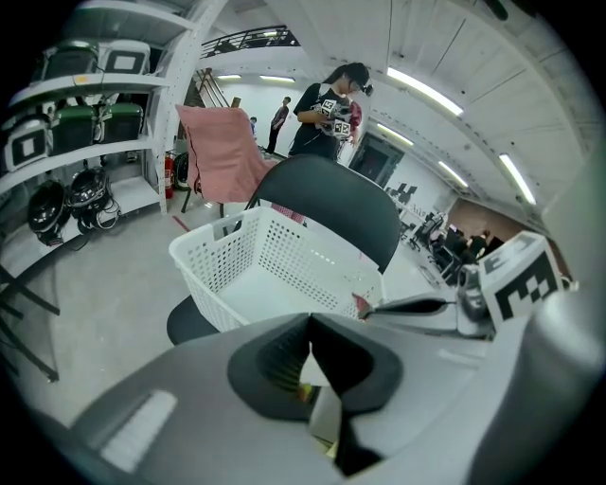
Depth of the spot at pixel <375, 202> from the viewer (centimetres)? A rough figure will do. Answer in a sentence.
The spot at pixel <375, 202> has a depth from the camera of 37 cm.
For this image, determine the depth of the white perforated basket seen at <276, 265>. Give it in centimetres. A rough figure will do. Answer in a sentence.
Looking through the camera, the white perforated basket seen at <276, 265> is about 42 cm away.
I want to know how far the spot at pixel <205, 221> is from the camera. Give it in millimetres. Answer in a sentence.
The distance between the lens and the spot at pixel <205, 221> is 1069 mm.
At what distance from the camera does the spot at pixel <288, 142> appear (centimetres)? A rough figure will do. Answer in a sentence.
In this image, the depth of the spot at pixel <288, 142> is roughly 366 cm.
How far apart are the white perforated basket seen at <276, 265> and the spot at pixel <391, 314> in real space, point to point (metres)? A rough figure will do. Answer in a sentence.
The direct distance between the white perforated basket seen at <276, 265> and the spot at pixel <391, 314> works out to 0.34 m.
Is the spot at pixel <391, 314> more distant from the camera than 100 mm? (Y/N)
Y.
